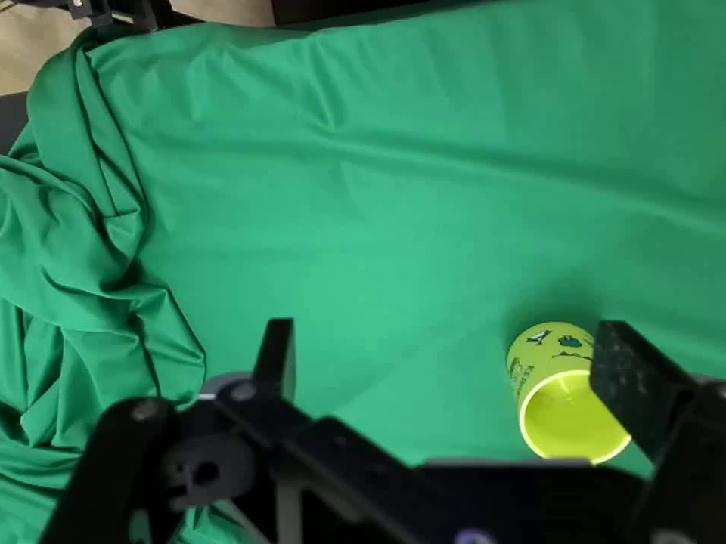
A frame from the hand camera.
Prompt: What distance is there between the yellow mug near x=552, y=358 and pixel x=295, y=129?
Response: ~0.289 m.

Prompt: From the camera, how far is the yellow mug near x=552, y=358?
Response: ~0.449 m.

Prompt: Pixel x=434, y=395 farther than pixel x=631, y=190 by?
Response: ~0.085 m.

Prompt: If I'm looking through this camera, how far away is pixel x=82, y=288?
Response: ~0.500 m.

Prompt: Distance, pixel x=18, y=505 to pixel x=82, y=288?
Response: ~0.325 m.

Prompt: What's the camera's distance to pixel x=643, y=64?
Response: ~0.436 m.

